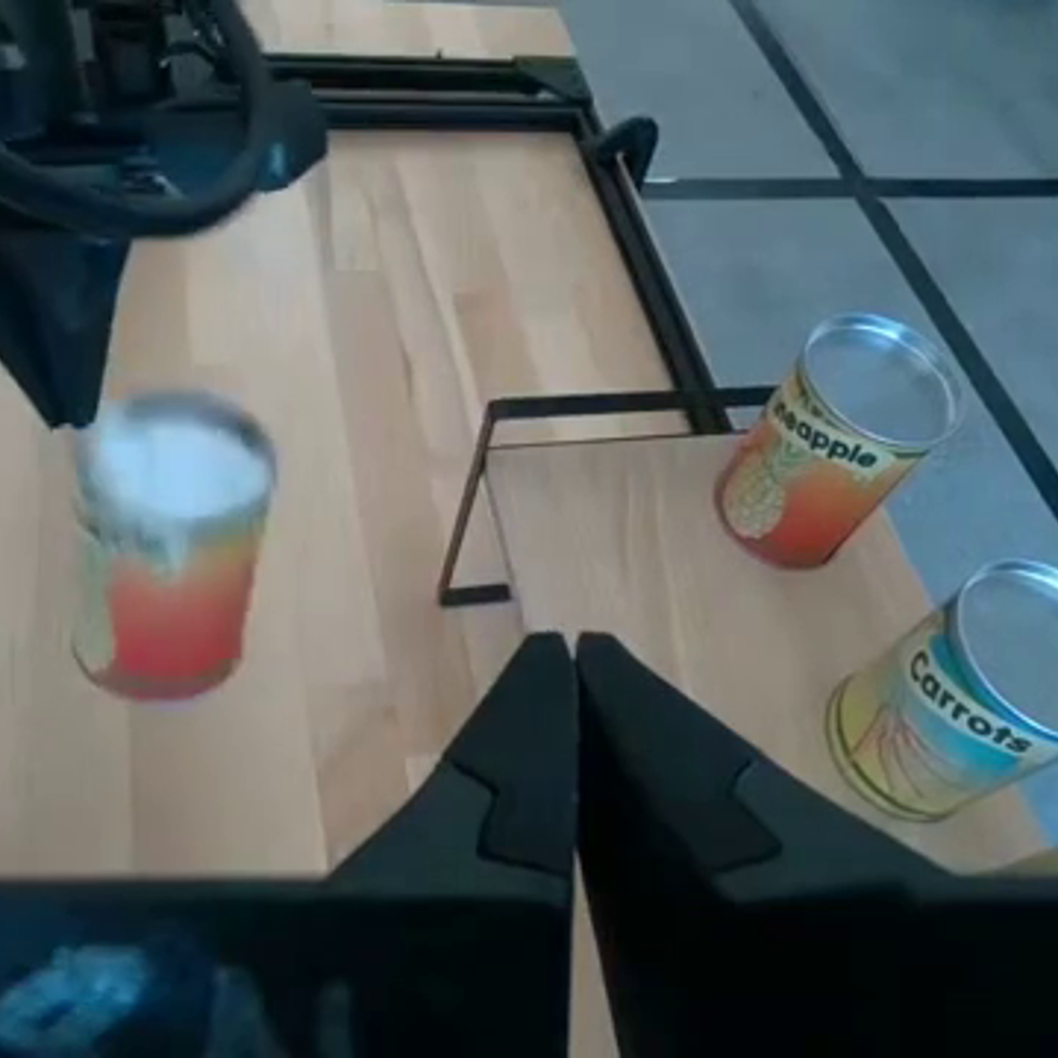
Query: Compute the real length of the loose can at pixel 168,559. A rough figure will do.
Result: 0.11m
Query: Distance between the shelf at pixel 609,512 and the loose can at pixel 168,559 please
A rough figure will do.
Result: 0.21m
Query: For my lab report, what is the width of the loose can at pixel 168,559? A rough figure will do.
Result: 0.06m
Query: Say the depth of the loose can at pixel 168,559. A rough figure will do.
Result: 0.31m
